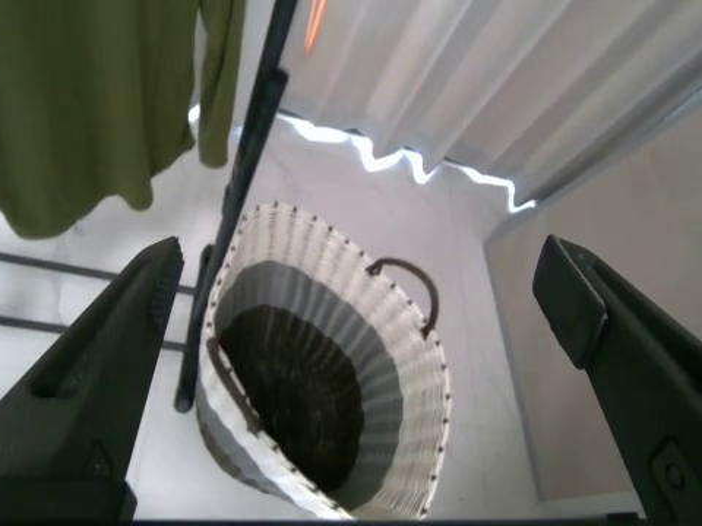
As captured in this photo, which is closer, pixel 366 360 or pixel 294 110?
pixel 366 360

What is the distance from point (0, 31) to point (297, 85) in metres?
1.041

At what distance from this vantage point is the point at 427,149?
1647mm

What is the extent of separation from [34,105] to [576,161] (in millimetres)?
1541

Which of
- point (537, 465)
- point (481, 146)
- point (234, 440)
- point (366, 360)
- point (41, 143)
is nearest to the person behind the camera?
point (41, 143)

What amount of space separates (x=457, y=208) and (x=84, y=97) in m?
1.306

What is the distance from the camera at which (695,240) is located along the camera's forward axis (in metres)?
1.068

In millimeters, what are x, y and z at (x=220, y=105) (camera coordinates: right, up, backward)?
(-210, 255, -765)

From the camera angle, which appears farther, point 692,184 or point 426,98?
point 426,98

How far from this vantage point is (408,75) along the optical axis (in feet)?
4.553

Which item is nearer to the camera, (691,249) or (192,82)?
(192,82)

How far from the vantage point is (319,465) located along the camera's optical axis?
102.9cm

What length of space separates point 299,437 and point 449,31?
1.064 metres

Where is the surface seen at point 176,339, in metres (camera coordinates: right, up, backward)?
(-0.395, -0.174, -1.074)

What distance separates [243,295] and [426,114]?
891mm

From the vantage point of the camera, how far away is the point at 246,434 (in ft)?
2.212

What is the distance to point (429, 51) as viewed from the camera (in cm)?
130.3

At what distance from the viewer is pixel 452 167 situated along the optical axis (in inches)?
69.36

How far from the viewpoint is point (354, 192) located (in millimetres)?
1530

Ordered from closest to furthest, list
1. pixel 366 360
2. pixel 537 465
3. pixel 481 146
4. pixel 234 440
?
pixel 234 440, pixel 366 360, pixel 537 465, pixel 481 146

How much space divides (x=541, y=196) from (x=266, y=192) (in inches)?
38.45

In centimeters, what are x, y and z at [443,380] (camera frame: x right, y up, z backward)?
(14.6, -18.4, -75.8)

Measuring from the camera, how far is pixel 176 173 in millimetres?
1291
